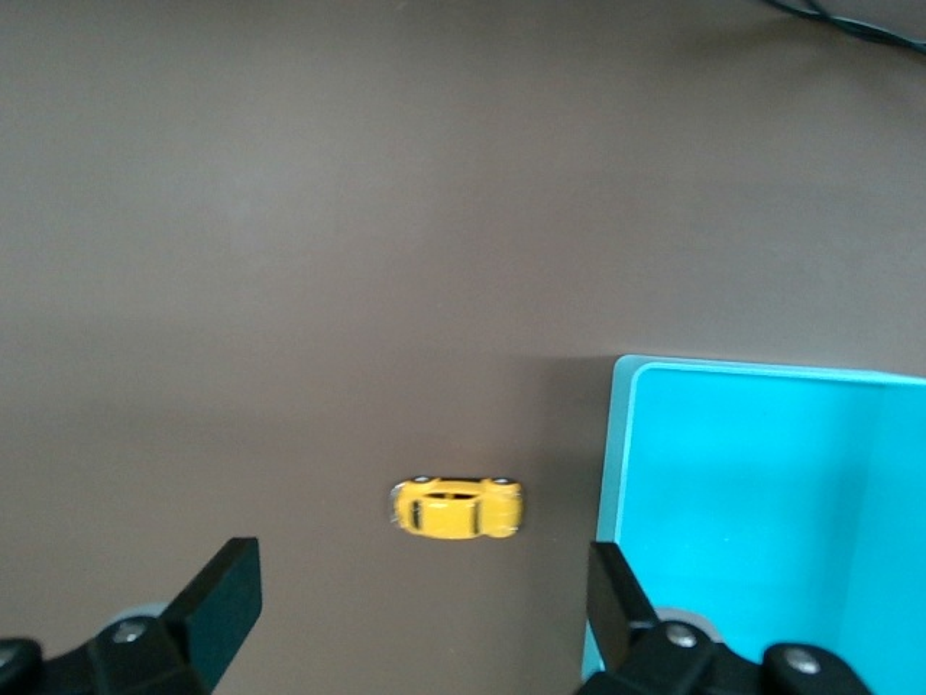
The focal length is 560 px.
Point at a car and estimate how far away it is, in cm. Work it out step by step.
Pixel: (457, 510)
Endpoints: (394, 508), (523, 508)
Size in pixels = 523 − 394 = 129 px
Actual size ≈ 11.1 cm
Depth = focal length × actual size ÷ size in pixels = 560 × 11.1 ÷ 129 = 48.2 cm
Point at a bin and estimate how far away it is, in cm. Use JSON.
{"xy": [769, 491], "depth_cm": 47.6}
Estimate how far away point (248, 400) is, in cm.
48.8
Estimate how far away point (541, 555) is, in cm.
49.3
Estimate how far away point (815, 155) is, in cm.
44.1
